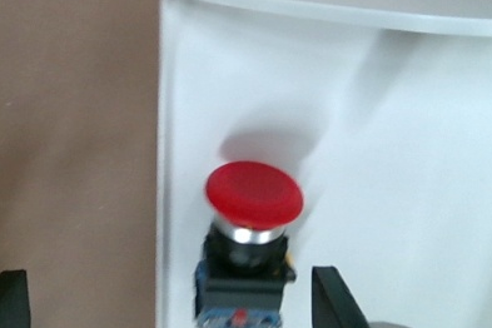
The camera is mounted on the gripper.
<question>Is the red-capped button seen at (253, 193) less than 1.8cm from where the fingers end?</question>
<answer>no</answer>
